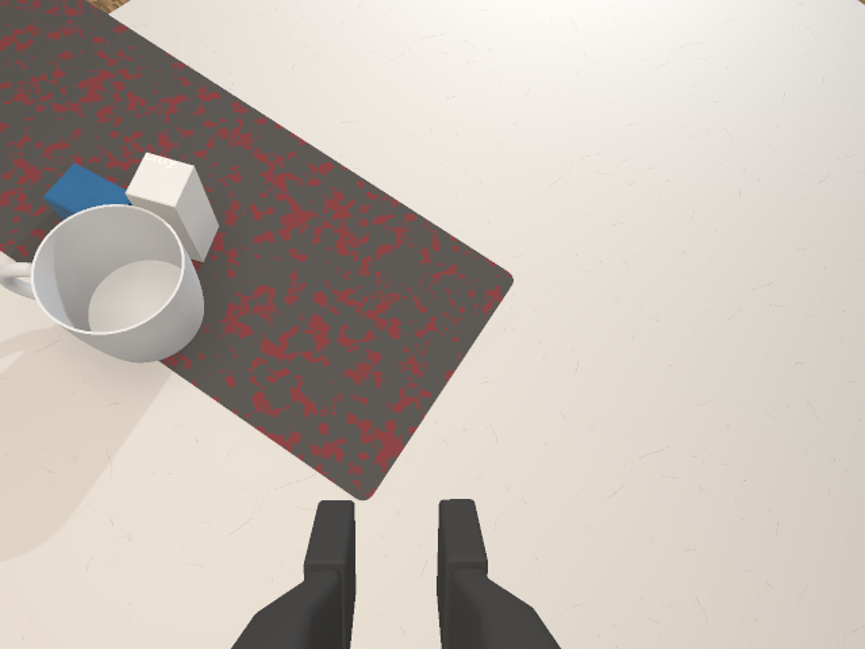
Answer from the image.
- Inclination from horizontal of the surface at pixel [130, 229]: 88 degrees
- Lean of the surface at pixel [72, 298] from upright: 4 degrees
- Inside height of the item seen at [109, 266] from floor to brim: 8 cm
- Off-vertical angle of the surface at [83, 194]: 90 degrees
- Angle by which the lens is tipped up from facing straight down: 21 degrees
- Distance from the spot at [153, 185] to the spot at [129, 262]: 9 cm
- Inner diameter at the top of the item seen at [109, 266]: 9 cm
